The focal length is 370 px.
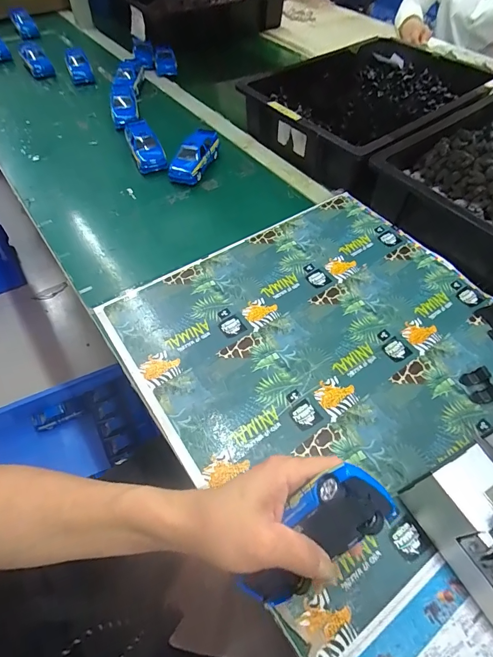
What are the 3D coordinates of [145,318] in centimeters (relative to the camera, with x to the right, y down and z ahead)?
(-13.2, -1.4, 48.0)

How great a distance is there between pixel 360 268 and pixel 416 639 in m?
0.408

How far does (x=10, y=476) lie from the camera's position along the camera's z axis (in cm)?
34.1

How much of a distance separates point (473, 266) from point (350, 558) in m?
0.415

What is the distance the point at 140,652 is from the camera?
42.6 centimetres

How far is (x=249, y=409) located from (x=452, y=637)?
0.810 ft

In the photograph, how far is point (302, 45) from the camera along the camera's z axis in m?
1.165

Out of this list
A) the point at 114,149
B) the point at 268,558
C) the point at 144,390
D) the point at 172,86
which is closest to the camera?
the point at 268,558

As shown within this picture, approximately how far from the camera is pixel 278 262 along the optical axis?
541 millimetres

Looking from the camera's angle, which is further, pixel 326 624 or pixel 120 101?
pixel 120 101

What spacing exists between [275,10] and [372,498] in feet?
4.233

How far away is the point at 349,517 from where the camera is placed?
0.893ft

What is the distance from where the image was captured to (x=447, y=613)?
313 mm

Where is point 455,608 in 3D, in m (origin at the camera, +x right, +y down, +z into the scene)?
(0.172, 0.230, 0.315)

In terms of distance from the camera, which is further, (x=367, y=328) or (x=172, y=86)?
(x=172, y=86)

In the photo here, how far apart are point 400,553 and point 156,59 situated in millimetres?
1121

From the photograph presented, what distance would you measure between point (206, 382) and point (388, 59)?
874 millimetres

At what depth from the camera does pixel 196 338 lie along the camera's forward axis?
46.2 centimetres

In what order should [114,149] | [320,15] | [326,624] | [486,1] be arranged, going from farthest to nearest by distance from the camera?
[320,15] → [486,1] → [114,149] → [326,624]

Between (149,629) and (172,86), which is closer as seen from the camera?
(149,629)

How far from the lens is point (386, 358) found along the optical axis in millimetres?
451

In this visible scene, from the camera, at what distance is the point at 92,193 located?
0.672 m

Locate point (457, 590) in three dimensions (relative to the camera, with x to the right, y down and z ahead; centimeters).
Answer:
(17.8, 22.0, 32.2)
